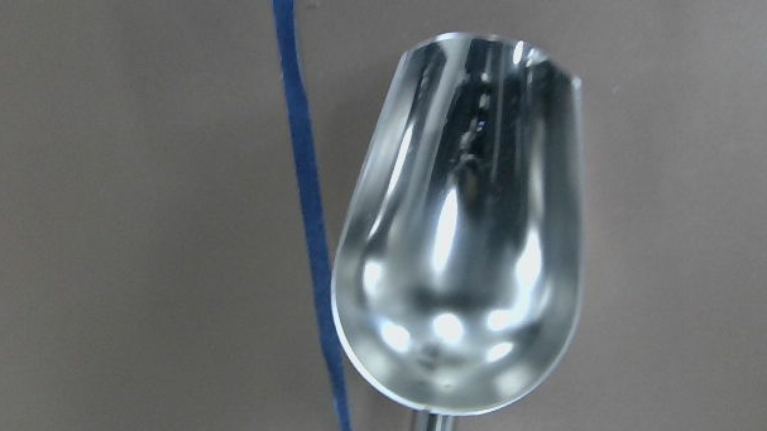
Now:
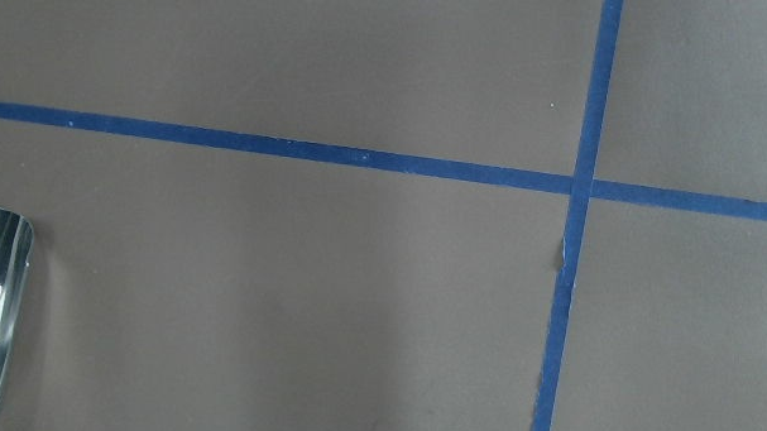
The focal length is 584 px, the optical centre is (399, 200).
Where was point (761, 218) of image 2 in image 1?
out of view
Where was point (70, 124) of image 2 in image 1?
out of view
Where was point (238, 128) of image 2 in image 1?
out of view
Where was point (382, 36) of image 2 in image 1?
out of view
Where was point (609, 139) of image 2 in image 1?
out of view
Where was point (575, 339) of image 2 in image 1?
out of view
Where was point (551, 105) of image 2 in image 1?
out of view
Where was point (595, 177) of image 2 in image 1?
out of view
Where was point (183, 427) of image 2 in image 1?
[755, 265]
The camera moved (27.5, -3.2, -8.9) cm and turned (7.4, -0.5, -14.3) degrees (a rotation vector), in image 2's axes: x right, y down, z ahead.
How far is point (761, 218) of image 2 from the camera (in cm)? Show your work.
In image 1: out of view, so can't triangulate
Depth by eye: about 30.9 cm
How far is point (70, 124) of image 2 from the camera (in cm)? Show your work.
In image 1: out of view, so can't triangulate
Depth by eye: about 33.3 cm
